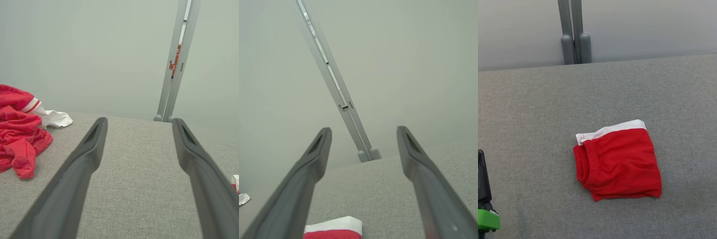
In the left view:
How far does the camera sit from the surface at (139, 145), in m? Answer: approx. 0.346 metres
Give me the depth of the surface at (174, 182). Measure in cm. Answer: approx. 26.4 centimetres
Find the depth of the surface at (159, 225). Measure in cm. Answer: approx. 20.6 centimetres
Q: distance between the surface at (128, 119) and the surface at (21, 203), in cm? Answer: approx. 31.0 centimetres
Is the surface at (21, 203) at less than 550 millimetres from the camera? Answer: yes
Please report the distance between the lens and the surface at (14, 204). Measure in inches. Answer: approx. 8.9 inches
